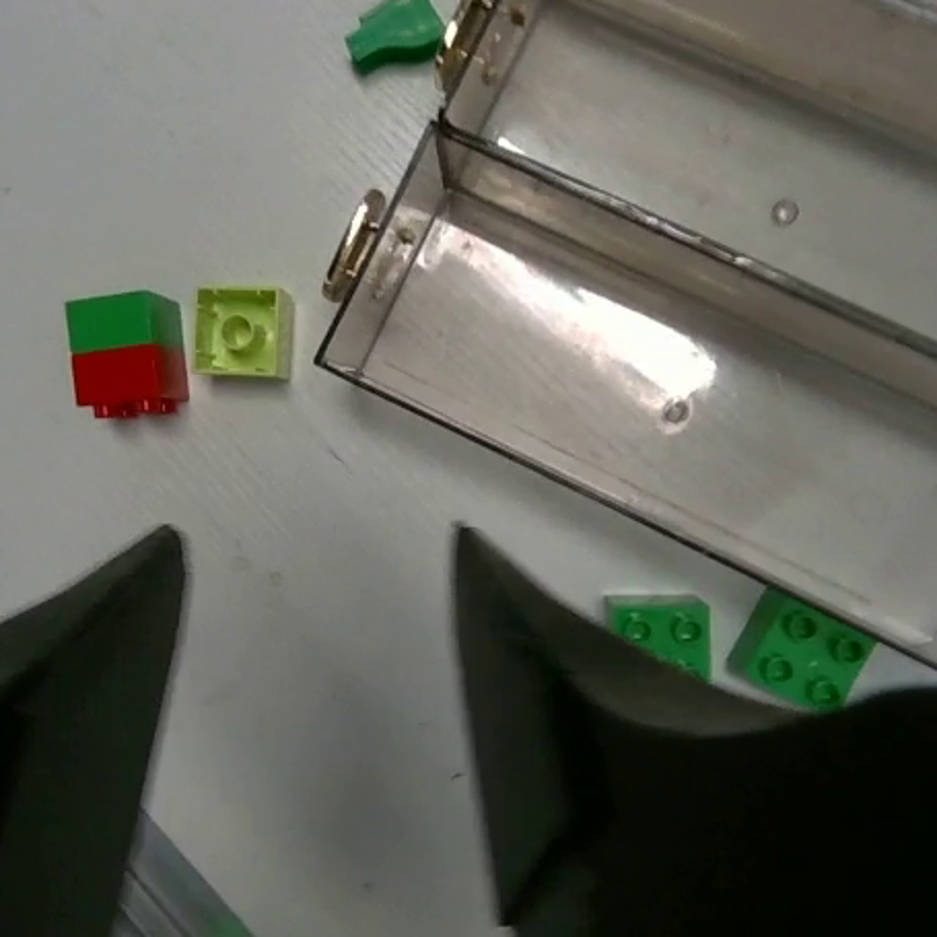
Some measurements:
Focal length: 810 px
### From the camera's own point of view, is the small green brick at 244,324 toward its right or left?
Left.

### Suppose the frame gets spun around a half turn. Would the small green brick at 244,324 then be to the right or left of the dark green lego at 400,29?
Right.

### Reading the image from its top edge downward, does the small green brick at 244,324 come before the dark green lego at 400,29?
No.

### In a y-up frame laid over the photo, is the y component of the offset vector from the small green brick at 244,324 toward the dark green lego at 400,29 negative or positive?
Positive.

